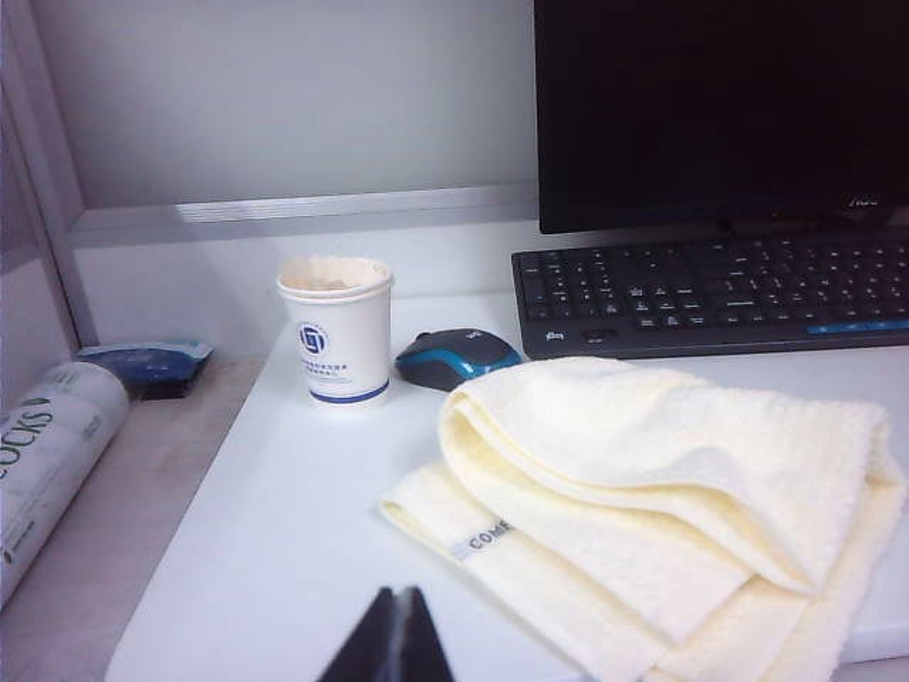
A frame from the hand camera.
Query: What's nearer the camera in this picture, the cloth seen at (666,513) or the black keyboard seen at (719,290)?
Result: The cloth
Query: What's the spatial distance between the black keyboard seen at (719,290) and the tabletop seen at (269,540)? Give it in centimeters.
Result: 39.6 cm
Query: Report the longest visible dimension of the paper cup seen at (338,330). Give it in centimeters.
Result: 10.1 cm
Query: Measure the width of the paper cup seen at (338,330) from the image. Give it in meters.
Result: 0.059 m
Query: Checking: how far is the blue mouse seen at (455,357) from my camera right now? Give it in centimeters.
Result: 44.7 cm
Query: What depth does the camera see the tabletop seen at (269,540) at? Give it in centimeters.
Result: 32.5 cm
